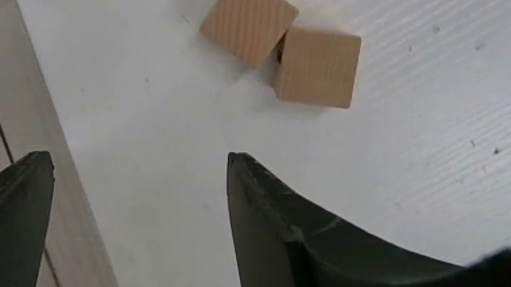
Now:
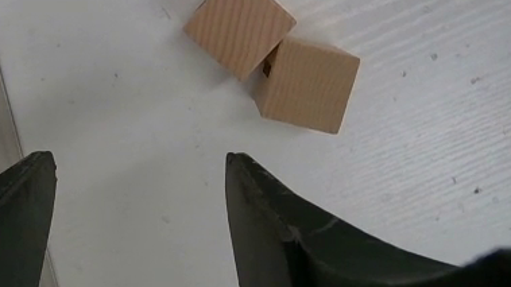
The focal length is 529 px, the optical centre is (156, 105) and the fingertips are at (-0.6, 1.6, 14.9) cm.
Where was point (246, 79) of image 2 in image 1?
[261, 68]
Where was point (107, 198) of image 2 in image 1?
[150, 193]
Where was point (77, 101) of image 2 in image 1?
[115, 107]
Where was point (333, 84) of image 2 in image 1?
[339, 63]
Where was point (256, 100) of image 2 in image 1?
[274, 86]
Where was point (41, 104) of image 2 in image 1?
[83, 113]
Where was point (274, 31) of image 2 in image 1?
[280, 22]
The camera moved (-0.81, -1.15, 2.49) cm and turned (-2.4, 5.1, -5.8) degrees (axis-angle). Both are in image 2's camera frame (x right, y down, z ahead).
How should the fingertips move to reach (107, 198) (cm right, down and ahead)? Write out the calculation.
Same point in image 1: (150, 193)
Lens distortion: small
Without the rotation = (150, 193) rotated by (2.4, -5.1, 5.8) degrees = (95, 167)
Disparity in y = 167 - 198 = -31 px
Pixels from centre = 167 - 105 = 62 px
Depth = (focal length × move down - pixels from centre × move ahead) / disparity = (529 × (-1.15) - 62 × 2.49) / (-31) = (-608.35 - 154.38) / (-31) = -762.73 / (-31) = 24.6 cm
Right of the camera = (x - centre x) × depth / focal length = (107 - 156) × 24.6 / 529 = -2.3 cm
Down from the camera = (y - centre y) × depth / focal length = (198 - 105) × 24.6 / 529 = 4.3 cm
Offset = (right, down, depth) - fingertips = (-2.3, 4.3, 24.6) - (-0.6, 1.6, 14.9) = (-1.7, 2.7, 9.7) cm
Is that point where the fingertips would close? no
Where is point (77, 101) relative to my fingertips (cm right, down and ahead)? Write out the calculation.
Same point in image 1: (115, 107)
Lens distortion: small
Without the rotation = (115, 107) rotated by (2.4, -5.1, 5.8) degrees = (68, 78)
Disparity in y = 78 - 101 = -23 px
Pixels from centre = 78 - 105 = -27 px
Depth = (focal length × move down - pixels from centre × move ahead) / disparity = (529 × (-1.15) - (-27) × 2.49) / (-23) = (-608.35 - (-67.23)) / (-23) = -541.12 / (-23) = 23.5 cm
Right of the camera = (x - centre x) × depth / focal length = (77 - 156) × 23.5 / 529 = -3.5 cm
Down from the camera = (y - centre y) × depth / focal length = (101 - 105) × 23.5 / 529 = -0.2 cm
Offset = (right, down, depth) - fingertips = (-3.5, -0.2, 23.5) - (-0.6, 1.6, 14.9) = (-2.9, -1.8, 8.6) cm
Is that point where the fingertips would close? no
